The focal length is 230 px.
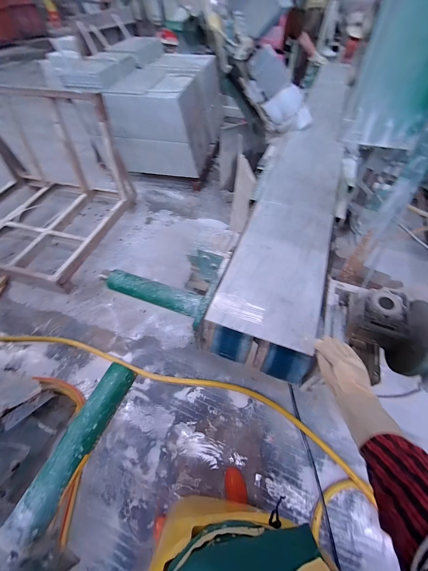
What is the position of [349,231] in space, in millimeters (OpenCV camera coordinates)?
(605, -240, 1047)

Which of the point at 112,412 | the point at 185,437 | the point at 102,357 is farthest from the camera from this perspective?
the point at 102,357

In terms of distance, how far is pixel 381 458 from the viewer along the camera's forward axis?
0.349m

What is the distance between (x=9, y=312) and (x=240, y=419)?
1.624m

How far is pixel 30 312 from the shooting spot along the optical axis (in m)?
1.574

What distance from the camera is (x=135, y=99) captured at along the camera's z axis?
163.9cm

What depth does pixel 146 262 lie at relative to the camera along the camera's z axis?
1.863 m

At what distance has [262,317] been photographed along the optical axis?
0.676 metres

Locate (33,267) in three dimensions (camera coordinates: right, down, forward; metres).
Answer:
(-1.316, -0.131, 1.702)

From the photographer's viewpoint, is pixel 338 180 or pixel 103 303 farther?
pixel 103 303

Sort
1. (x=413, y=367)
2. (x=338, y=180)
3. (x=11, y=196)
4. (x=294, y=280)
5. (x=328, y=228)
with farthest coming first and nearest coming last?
(x=11, y=196) > (x=338, y=180) > (x=328, y=228) > (x=294, y=280) > (x=413, y=367)

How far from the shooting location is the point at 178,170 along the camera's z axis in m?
2.130

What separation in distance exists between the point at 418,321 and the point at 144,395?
1.219 m

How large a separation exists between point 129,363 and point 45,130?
86.53 inches

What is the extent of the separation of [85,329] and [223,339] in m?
1.155

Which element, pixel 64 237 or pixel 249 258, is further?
pixel 64 237

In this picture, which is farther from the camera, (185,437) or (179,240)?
(179,240)

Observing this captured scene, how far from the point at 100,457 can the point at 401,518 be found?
1219 mm

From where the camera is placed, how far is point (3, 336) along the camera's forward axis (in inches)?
58.34

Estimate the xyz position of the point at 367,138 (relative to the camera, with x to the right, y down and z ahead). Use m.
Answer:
(0.329, -0.315, 0.502)

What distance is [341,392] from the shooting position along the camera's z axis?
1.655 feet

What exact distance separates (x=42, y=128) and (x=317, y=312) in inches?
105.71

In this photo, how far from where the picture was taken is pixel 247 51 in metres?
1.273
